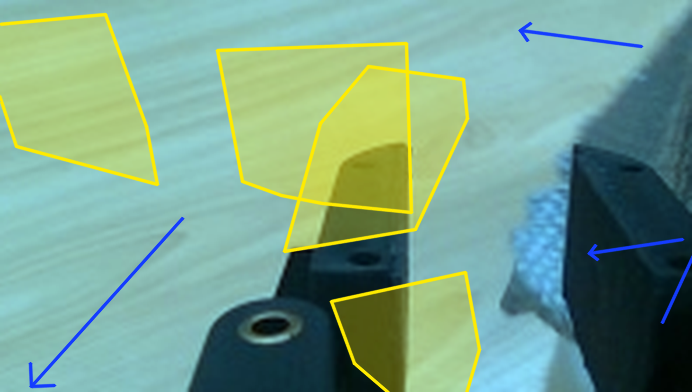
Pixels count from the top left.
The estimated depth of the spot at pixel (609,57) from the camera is 29.0cm.
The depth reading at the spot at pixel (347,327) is 8.2cm.
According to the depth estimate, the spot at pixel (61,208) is 25.3cm from the camera.
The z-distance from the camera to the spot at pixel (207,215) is 24.7cm.
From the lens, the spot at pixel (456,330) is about 21.1cm away.
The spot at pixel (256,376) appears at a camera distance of 6.9cm.
